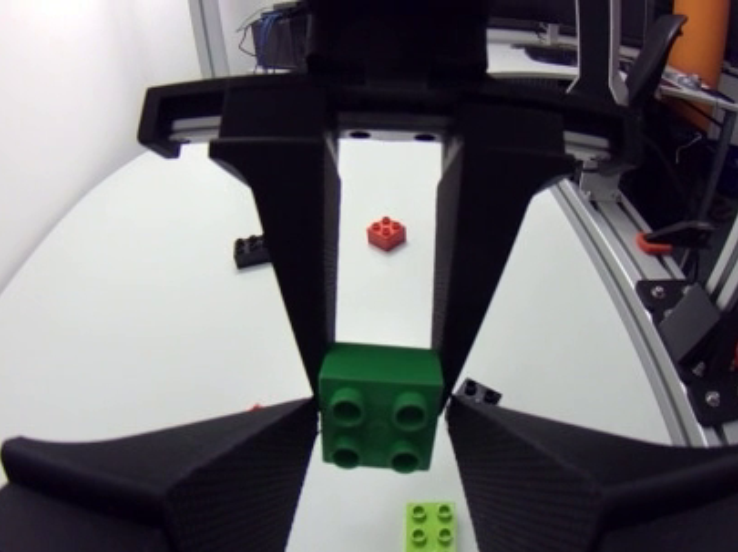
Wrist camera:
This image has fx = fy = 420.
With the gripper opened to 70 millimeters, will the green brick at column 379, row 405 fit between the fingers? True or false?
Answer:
true
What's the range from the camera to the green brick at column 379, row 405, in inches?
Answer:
4.1 inches from the camera.
